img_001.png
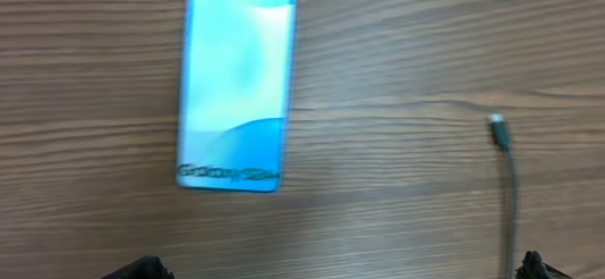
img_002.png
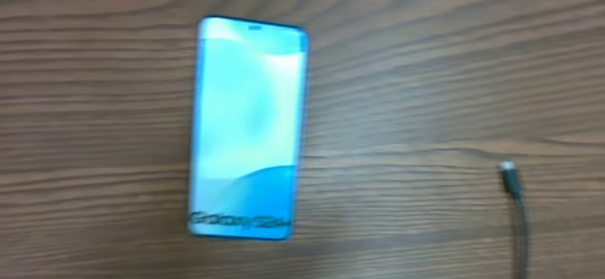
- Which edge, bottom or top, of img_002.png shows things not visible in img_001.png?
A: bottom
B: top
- B
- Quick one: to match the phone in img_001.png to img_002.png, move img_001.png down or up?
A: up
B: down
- B
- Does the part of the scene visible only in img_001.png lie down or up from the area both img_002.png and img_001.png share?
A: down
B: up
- A
